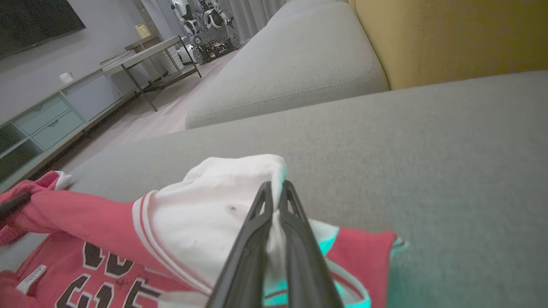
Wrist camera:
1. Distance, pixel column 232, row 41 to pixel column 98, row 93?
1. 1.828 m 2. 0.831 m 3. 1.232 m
1
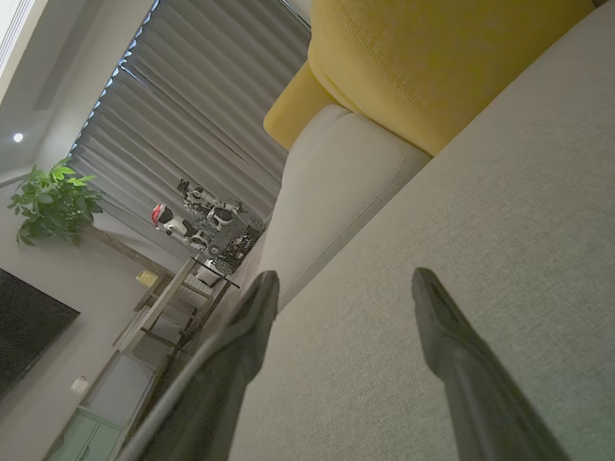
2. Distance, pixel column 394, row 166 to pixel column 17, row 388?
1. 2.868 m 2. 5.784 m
1
